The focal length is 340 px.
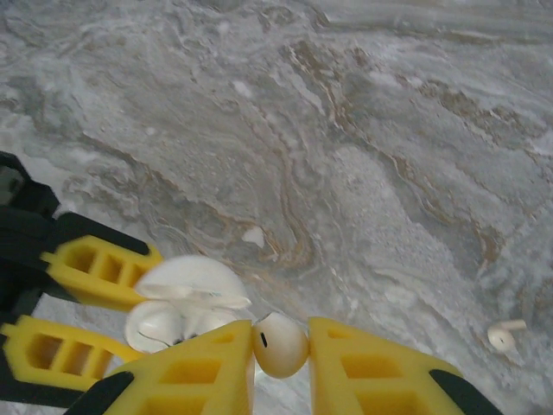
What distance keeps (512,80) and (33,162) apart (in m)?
0.53

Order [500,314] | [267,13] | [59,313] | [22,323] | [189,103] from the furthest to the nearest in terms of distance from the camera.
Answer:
[267,13] → [189,103] → [59,313] → [500,314] → [22,323]

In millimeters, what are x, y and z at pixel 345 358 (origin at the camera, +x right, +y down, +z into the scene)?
(14, 31, 70)

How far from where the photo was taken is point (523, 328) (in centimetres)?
25.0

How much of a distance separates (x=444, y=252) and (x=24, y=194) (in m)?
0.29

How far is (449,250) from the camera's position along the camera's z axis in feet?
0.92

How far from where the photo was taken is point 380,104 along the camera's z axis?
349 millimetres

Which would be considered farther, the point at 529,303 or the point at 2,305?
the point at 529,303

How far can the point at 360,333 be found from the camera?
0.08 meters

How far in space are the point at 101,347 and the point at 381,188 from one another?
0.834ft

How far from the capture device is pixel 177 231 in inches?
12.70

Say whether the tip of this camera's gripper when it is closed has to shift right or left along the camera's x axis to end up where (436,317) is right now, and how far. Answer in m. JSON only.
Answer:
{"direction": "right", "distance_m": 0.123}

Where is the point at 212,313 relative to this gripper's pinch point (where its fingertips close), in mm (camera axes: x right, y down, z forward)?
(-29, 10, 52)

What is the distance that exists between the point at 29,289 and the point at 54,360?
1.49 inches

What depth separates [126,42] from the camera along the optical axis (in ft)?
1.46

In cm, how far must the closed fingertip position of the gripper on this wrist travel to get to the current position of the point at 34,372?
9.5

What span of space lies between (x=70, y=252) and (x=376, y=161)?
266 millimetres

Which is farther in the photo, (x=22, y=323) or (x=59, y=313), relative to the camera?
(x=59, y=313)

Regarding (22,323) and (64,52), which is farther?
(64,52)

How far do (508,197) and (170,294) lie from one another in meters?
0.29

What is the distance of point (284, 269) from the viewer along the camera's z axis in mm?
294

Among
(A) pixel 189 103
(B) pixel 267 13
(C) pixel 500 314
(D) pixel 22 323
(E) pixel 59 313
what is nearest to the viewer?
(D) pixel 22 323

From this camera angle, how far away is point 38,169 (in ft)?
1.24

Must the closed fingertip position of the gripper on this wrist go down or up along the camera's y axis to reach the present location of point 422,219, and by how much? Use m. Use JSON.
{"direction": "up", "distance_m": 0.025}

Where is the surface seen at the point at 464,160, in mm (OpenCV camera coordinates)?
(173, -43, 311)

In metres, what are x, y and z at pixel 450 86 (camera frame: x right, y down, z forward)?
(0.178, -0.125, 0.346)

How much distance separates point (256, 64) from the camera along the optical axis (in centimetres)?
39.6
